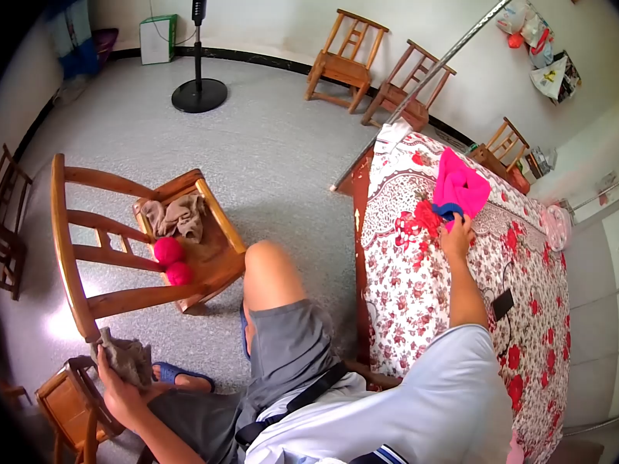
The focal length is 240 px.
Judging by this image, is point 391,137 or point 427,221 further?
point 391,137

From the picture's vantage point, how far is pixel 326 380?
42.6 centimetres

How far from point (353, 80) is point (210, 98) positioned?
2.980 feet

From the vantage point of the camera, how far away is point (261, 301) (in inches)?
20.47

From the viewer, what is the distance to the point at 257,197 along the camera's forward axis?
1071mm

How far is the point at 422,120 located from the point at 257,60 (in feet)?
4.28

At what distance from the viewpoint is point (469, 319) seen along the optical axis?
34.2 centimetres

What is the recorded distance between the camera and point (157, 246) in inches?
20.68

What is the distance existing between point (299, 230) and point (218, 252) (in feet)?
1.60

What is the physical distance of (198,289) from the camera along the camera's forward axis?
54.6cm

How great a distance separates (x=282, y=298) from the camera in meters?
0.51

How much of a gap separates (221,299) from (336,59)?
1628 mm

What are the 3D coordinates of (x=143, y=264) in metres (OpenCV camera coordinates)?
(-0.453, 0.085, 0.528)

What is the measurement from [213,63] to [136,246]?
4.896 ft

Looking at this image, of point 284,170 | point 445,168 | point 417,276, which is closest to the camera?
point 417,276

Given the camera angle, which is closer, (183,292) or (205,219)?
(183,292)

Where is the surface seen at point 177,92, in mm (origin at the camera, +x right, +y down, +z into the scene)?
(-905, -919, 1205)

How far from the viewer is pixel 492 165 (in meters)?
1.44

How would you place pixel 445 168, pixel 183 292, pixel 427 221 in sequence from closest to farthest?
1. pixel 183 292
2. pixel 427 221
3. pixel 445 168

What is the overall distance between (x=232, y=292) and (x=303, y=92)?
1.37 m

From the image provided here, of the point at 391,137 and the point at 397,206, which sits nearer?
the point at 397,206

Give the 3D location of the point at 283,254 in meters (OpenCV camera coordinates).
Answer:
(-0.061, 0.052, 0.548)

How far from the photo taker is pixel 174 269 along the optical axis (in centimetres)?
53.4
